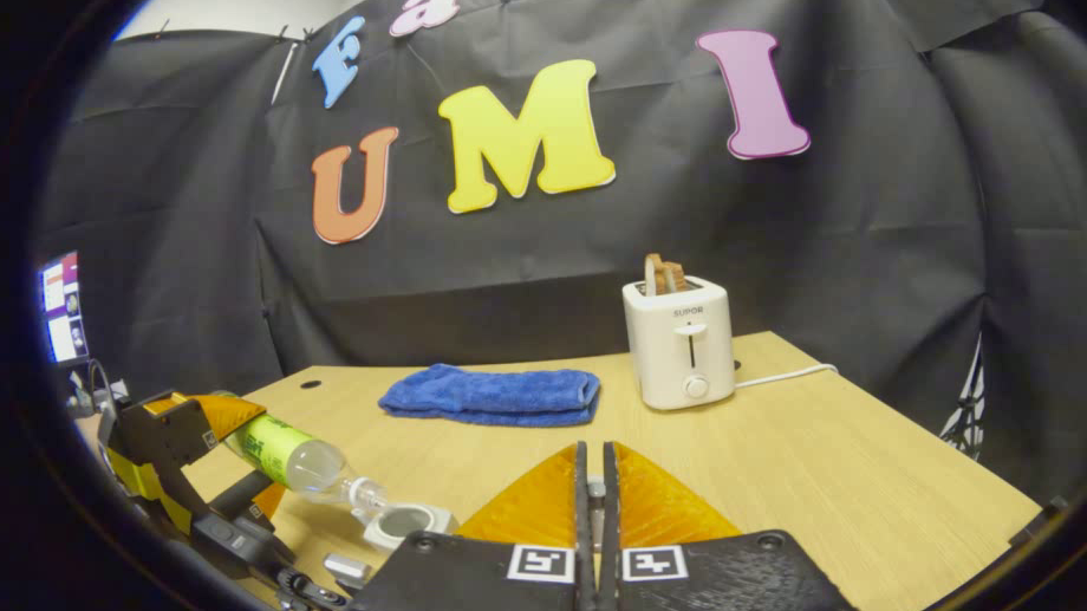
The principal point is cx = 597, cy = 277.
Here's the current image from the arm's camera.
Query: What is the position of the white toaster expressed in the camera frame? Axes: x right, y down, z forward. Answer in centimeters.
Result: [9.3, 5.5, 42.8]
